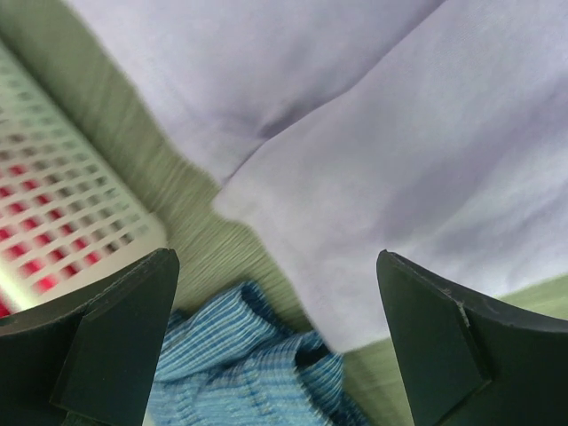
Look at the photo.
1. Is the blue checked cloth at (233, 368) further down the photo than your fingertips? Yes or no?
Yes
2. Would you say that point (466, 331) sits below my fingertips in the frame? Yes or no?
Yes
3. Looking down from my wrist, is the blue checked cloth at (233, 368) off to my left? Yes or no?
Yes
